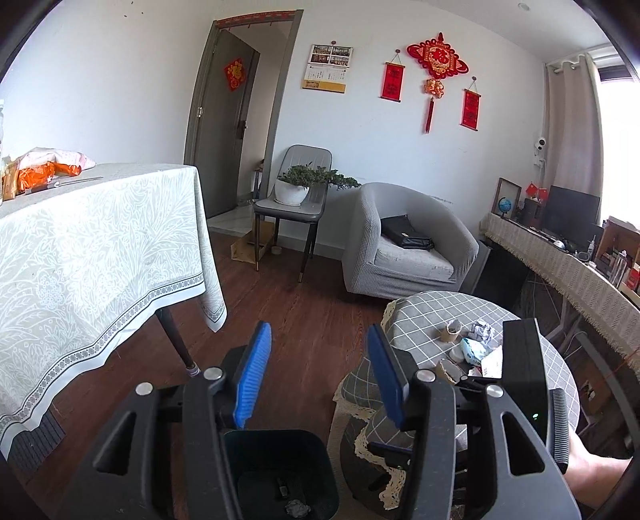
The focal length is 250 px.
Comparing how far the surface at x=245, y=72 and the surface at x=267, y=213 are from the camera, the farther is the surface at x=245, y=72.
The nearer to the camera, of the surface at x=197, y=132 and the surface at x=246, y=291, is the surface at x=246, y=291.
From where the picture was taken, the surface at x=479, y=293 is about 1.56 metres away.
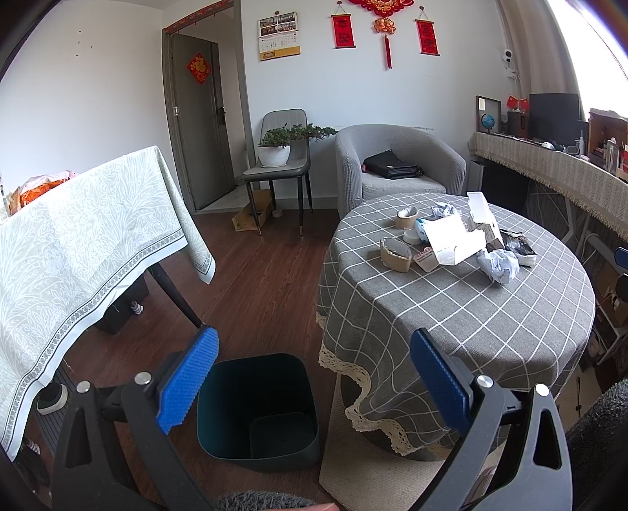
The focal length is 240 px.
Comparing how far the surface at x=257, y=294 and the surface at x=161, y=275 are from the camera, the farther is the surface at x=257, y=294.
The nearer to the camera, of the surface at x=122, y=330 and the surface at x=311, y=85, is the surface at x=122, y=330.
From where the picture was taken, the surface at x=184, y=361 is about 0.08 metres away.
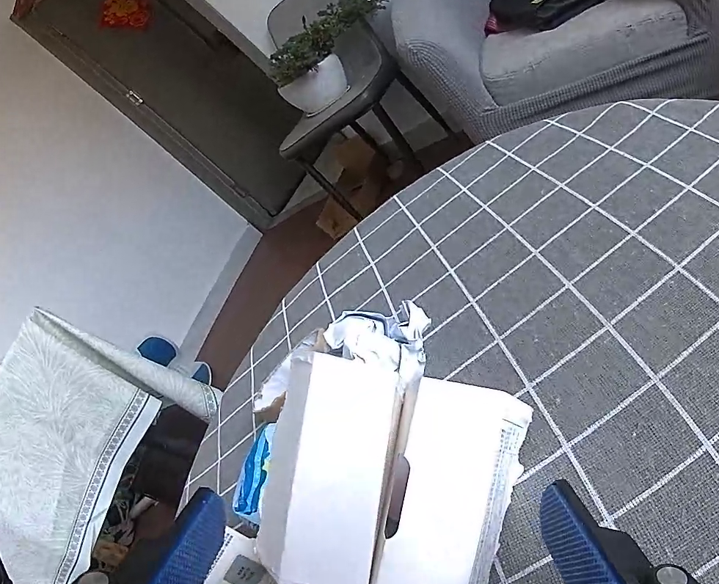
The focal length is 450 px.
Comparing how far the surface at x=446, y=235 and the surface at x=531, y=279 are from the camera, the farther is the surface at x=446, y=235.
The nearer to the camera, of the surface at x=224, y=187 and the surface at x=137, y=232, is the surface at x=137, y=232.
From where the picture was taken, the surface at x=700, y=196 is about 0.16 metres away.
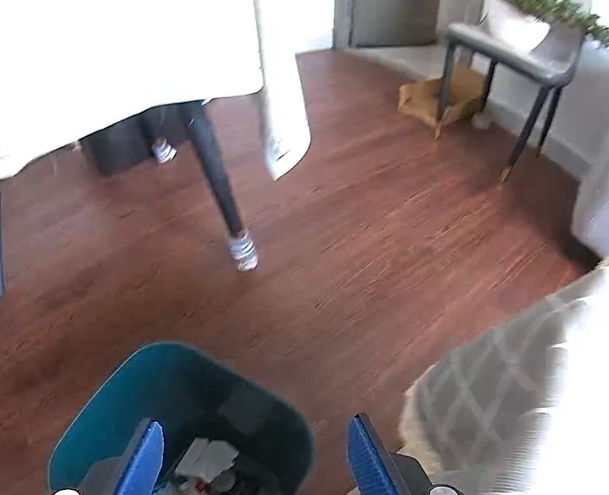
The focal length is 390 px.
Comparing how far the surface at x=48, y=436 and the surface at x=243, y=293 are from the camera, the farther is the surface at x=243, y=293.
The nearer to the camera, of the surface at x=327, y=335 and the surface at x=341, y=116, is the surface at x=327, y=335.
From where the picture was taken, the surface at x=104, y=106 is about 0.39 metres away.
